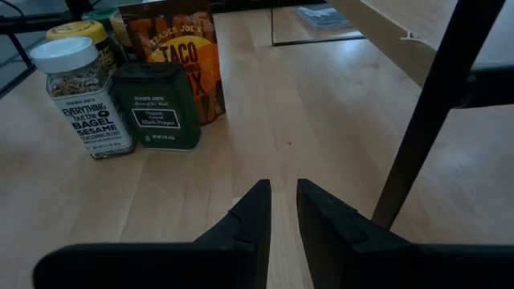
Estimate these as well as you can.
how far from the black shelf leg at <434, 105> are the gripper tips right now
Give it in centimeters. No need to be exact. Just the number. 6
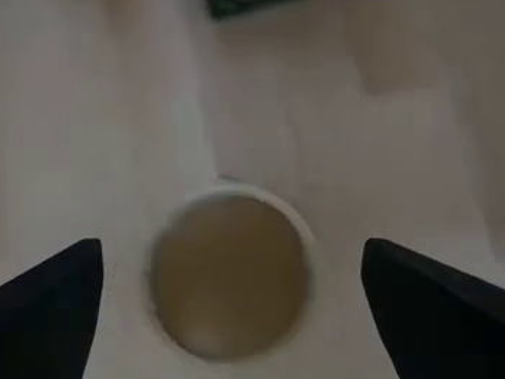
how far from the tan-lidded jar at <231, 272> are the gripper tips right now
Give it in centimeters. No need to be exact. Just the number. 3
